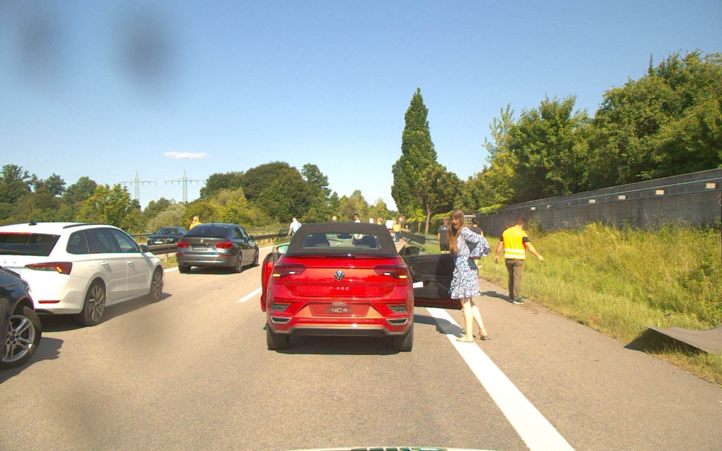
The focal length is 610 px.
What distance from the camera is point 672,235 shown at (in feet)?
50.7

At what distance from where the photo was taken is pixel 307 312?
675cm

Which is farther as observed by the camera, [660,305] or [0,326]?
[660,305]

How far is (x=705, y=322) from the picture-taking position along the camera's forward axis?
10.1m

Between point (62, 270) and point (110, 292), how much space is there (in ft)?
4.13

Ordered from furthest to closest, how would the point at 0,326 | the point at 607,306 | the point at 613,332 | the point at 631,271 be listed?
the point at 631,271
the point at 607,306
the point at 613,332
the point at 0,326

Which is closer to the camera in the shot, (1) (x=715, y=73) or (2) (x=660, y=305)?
(2) (x=660, y=305)

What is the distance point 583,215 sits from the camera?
77.8 ft

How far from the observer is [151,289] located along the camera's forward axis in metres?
11.3

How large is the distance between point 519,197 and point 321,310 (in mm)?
31767

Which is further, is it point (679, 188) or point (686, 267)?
point (679, 188)

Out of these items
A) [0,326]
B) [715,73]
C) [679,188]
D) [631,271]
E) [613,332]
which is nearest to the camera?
[0,326]

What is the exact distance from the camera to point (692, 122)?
55.8ft

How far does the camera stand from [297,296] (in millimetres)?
6849

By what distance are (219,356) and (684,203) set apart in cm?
1403

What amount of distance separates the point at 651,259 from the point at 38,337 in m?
13.4

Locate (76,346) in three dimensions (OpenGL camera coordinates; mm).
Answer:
(-3594, -1471, -7525)

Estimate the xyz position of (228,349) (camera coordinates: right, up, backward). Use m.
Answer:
(-1.67, -1.48, -7.36)

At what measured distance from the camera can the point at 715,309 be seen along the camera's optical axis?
10.7 metres

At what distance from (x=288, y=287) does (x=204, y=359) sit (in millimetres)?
1227

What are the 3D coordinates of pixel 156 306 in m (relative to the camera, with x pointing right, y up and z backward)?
(-3.82, -1.47, -11.02)

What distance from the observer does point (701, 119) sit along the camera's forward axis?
17.2 metres

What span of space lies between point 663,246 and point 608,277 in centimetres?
152
